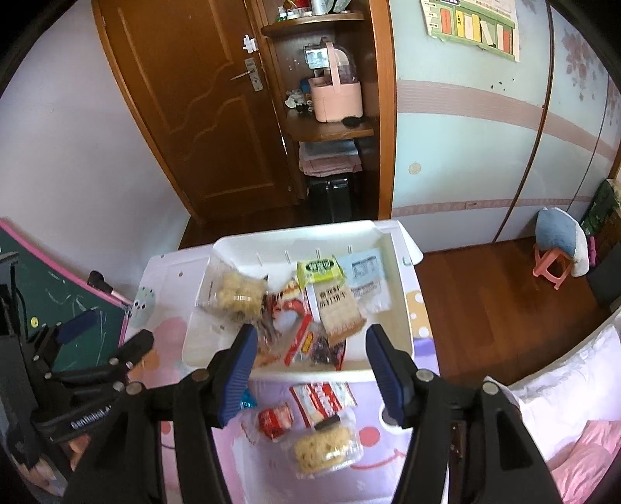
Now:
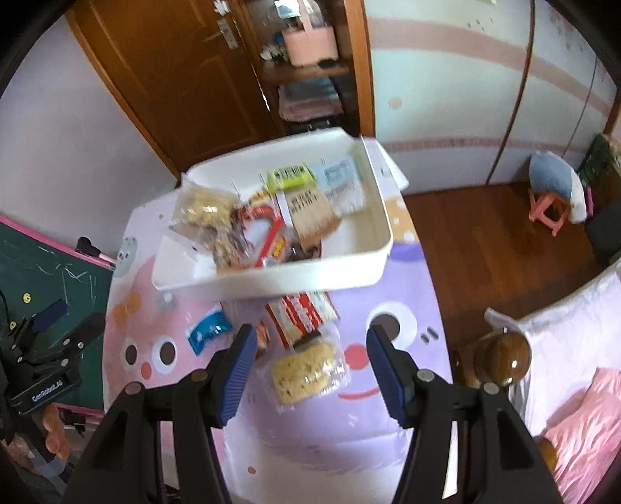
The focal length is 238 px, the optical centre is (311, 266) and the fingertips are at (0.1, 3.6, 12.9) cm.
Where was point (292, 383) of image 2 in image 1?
[313, 458]
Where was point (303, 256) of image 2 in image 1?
[329, 351]
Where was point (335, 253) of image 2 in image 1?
[357, 350]
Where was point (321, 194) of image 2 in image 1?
[348, 291]
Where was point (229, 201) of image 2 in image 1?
[260, 290]
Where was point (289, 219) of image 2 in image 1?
[317, 314]
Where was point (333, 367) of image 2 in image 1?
[349, 447]
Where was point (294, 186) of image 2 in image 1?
[323, 280]
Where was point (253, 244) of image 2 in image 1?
[281, 333]
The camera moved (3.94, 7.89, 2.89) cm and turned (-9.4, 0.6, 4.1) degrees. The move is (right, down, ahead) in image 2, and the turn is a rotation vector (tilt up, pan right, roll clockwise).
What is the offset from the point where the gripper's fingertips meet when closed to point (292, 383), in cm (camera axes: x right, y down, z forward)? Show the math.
Same point in image 1: (313, 458)
Lens distortion: too large to triangulate
Depth ≈ 25.0 cm
Right of the camera ≈ -2.2 cm
Down from the camera ≈ 13.5 cm
Offset = (right, down, depth) - fingertips = (-2.2, 13.5, 25.0) - (0.1, 3.6, 12.9) = (-2.3, 9.9, 12.1) cm
Between the fingers? no
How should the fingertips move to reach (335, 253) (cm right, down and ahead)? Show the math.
Same point in image 1: (357, 350)
Lens distortion: too large to triangulate
Depth ≈ 33.2 cm
Right of the camera = (x - centre x) * depth / focal length = (335 - 311) * 33.2 / 238 = 3.3 cm
Down from the camera = (y - centre y) * depth / focal length = (253 - 266) * 33.2 / 238 = -1.8 cm
Offset = (right, down, depth) - fingertips = (3.3, -1.8, 33.2) - (0.1, 3.6, 12.9) = (3.2, -5.4, 20.3) cm
Between the fingers? no
